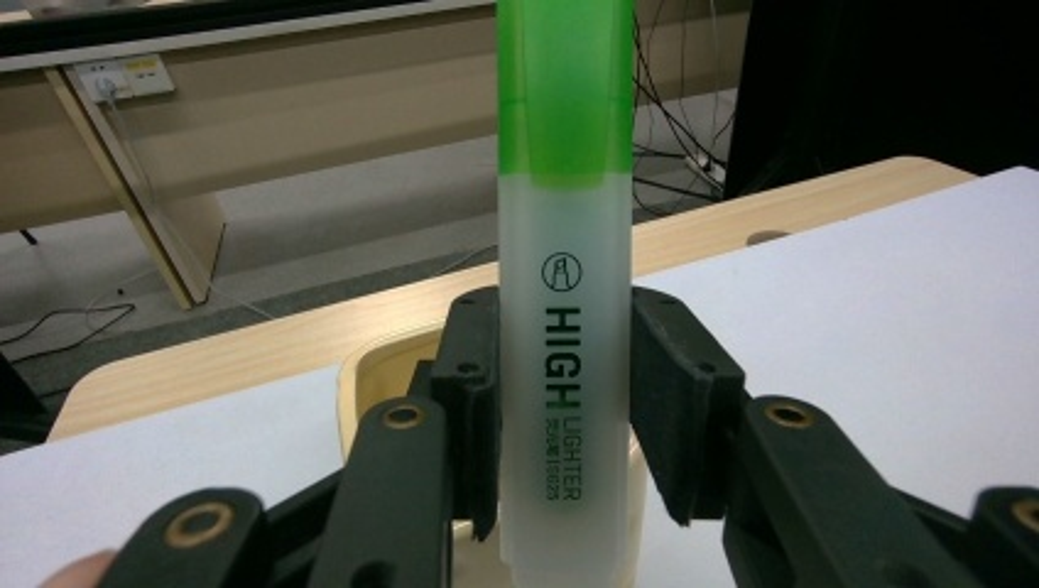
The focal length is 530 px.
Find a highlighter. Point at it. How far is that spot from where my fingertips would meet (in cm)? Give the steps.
Where the fingertips would meet: at (565, 329), depth ~ 11.4 cm
Highlighter: at (564, 37), depth ~ 8.3 cm
Ahead = object depth - fingertip depth = 8.3 - 11.4 = -3.1 cm
Right of the fingertips ~ -0.3 cm
Down from the fingertips ~ -4.7 cm
Straight-line distance = sqrt(ahead**2 + right**2 + down**2) = sqrt((-3.1)**2 + (-0.3)**2 + (-4.7)**2) = 5.6 cm
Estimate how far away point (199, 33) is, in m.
1.13
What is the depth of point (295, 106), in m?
1.36
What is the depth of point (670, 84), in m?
1.76
